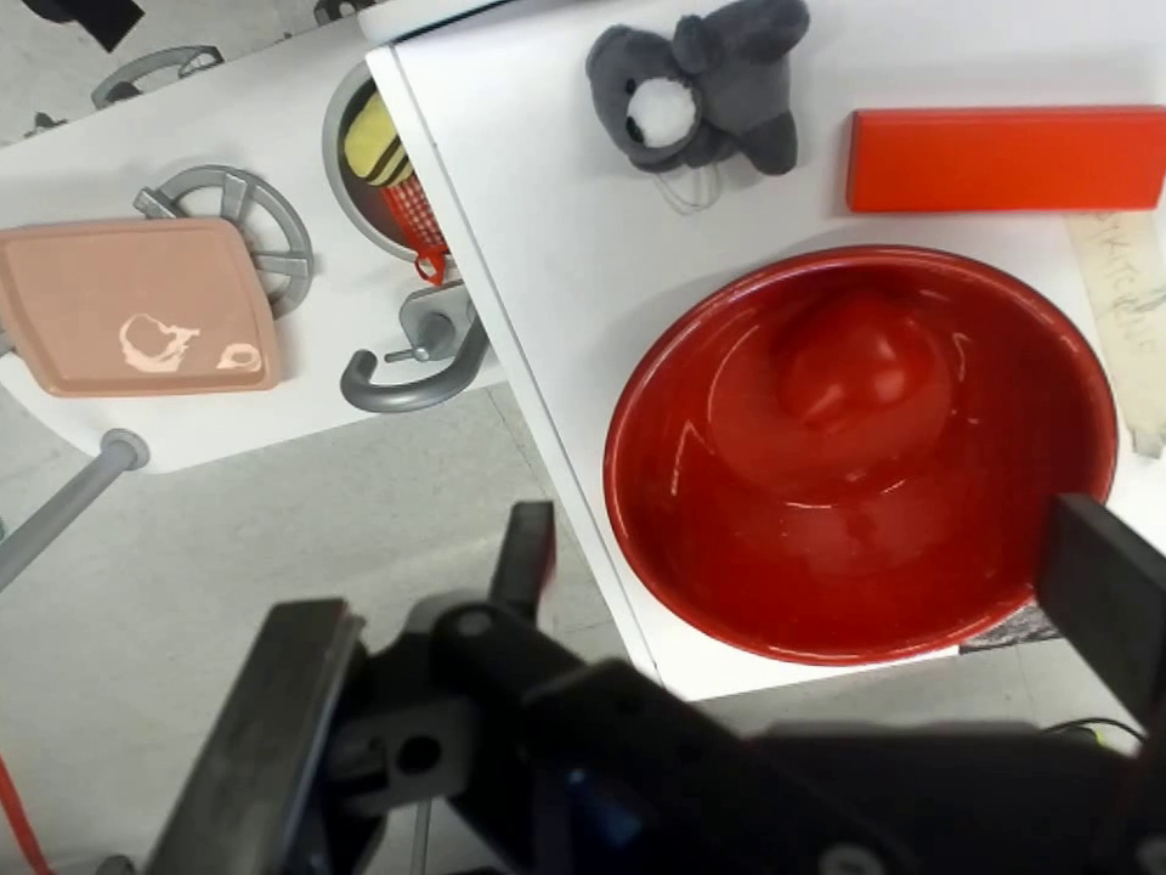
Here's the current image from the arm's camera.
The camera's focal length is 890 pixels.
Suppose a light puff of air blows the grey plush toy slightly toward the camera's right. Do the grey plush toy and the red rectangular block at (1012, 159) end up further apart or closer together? closer together
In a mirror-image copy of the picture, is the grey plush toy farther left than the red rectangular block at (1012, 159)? no
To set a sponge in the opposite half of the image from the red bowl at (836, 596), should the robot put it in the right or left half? left
